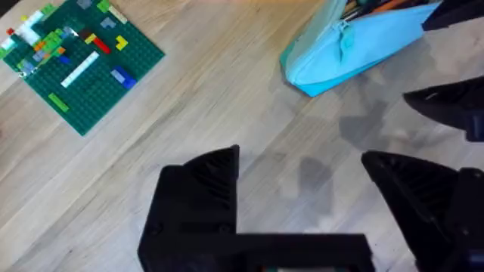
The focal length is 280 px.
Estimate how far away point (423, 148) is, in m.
0.384
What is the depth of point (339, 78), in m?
0.375
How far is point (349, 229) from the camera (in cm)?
36.5
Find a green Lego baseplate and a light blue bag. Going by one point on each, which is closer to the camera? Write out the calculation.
Green Lego baseplate: at (83, 101), depth ≈ 38.0 cm
Light blue bag: at (340, 46), depth ≈ 32.2 cm
Depths: 32.2 < 38.0
Answer: light blue bag
